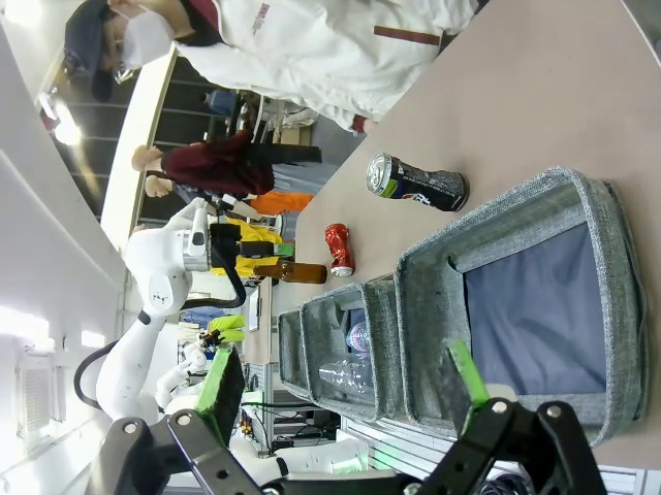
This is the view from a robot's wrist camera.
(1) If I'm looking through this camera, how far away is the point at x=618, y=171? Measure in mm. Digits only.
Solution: 269
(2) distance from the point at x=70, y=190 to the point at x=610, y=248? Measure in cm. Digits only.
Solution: 395.9
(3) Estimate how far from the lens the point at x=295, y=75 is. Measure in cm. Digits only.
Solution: 78.6
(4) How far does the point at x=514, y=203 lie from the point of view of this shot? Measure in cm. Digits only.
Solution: 30.8
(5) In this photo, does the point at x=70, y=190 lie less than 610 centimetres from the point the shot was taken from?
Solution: yes
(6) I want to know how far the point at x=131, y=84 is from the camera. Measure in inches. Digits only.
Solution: 196.6
